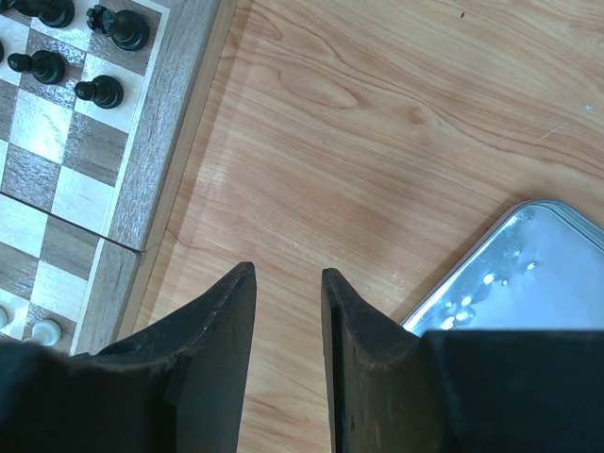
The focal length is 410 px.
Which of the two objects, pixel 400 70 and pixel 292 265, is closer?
pixel 400 70

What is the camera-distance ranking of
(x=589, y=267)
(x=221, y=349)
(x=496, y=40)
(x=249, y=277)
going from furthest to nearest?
(x=589, y=267), (x=496, y=40), (x=249, y=277), (x=221, y=349)

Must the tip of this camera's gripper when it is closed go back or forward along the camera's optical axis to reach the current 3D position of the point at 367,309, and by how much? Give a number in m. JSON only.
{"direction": "back", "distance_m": 0.052}

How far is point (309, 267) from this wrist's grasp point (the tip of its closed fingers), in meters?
0.090

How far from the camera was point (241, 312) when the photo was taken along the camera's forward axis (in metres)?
0.118

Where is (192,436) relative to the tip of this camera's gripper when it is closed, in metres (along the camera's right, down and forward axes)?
(-0.013, 0.019, -0.081)

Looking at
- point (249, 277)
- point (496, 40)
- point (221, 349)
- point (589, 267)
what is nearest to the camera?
point (221, 349)

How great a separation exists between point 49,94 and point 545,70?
247 mm

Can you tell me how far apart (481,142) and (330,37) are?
9.4 centimetres

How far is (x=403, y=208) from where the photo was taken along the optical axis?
0.730 feet

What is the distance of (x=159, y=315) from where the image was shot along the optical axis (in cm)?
25.9

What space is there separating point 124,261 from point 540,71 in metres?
0.237

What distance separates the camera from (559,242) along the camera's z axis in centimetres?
21.4

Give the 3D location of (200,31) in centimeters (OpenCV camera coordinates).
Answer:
(-4.7, -9.1, 18.7)

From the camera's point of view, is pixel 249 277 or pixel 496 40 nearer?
pixel 249 277

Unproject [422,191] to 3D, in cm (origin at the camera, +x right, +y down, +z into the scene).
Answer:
(6.5, -1.9, 21.9)

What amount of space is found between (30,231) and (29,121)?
0.199 feet

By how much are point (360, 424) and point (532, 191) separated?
194 millimetres

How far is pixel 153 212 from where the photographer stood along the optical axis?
8.45 inches

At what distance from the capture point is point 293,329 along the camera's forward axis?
0.251m

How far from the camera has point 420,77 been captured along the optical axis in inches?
8.03

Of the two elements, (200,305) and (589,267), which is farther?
(589,267)

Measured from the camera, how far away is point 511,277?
8.74 inches

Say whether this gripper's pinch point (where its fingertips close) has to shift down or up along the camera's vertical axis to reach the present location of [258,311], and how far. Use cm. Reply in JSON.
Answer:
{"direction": "down", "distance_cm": 3.6}

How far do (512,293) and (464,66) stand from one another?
0.410 ft

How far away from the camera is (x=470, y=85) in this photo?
202 millimetres

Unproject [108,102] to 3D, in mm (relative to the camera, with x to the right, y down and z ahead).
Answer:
(-93, -59, 193)
